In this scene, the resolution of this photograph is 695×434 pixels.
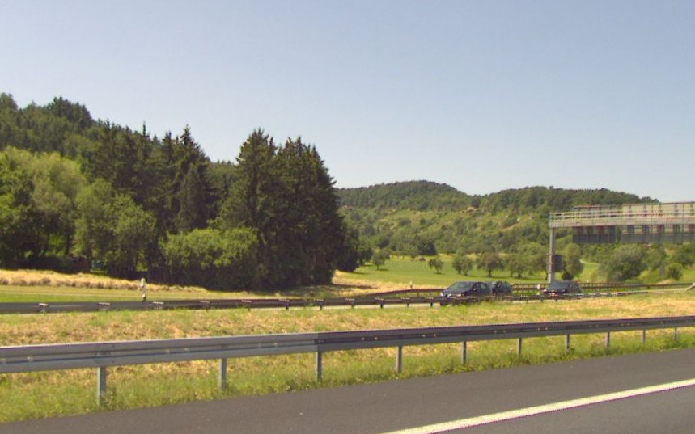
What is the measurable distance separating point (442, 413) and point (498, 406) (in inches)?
40.0

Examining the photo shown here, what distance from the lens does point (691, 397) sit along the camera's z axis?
11.5 metres

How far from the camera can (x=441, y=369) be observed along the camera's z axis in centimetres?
1432

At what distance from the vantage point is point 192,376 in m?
13.3

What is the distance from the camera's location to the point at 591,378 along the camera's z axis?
13566 mm

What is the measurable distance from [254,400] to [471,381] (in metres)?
4.13

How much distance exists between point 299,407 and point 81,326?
647cm

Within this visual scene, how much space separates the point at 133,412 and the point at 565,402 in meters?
5.49

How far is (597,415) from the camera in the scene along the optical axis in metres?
9.68

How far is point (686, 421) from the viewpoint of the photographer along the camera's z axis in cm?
936

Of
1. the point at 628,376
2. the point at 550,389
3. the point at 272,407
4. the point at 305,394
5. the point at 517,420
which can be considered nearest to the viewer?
the point at 517,420

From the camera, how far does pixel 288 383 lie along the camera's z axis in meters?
11.9

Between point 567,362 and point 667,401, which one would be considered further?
point 567,362

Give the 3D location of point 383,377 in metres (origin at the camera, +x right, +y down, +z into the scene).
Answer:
(0.57, 2.53, 13.13)

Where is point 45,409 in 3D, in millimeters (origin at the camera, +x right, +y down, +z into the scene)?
(-3509, 2155, 8859)

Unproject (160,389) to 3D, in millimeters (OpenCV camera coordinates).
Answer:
(-2505, 2231, 10408)

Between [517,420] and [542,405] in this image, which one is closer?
[517,420]

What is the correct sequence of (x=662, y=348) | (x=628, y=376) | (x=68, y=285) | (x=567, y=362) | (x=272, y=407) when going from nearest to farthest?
(x=272, y=407) < (x=628, y=376) < (x=567, y=362) < (x=662, y=348) < (x=68, y=285)

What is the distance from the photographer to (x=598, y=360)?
56.3ft

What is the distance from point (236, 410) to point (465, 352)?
31.9 feet

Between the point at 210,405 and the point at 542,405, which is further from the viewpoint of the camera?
the point at 542,405

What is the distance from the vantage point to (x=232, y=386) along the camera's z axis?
11.2m

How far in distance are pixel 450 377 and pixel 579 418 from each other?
4046 mm
